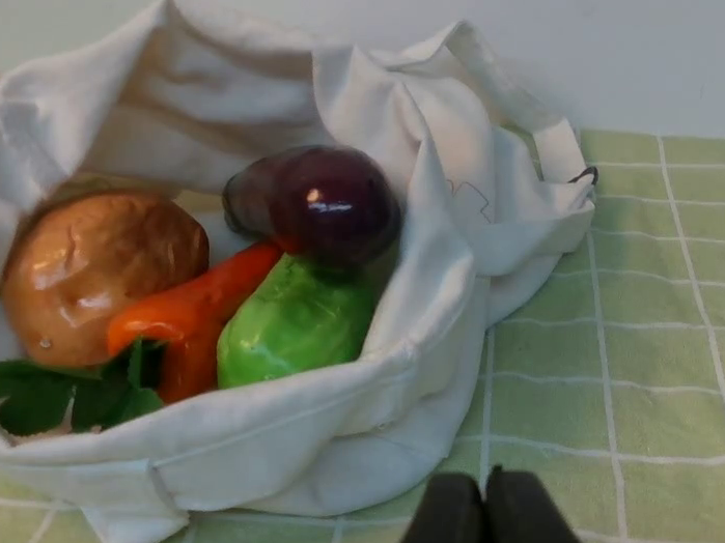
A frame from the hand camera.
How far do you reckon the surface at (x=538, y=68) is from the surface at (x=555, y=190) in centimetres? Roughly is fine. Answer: Around 13 cm, point to point.
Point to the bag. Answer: (x=185, y=105)
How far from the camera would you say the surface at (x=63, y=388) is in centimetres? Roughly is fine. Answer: 30 cm.
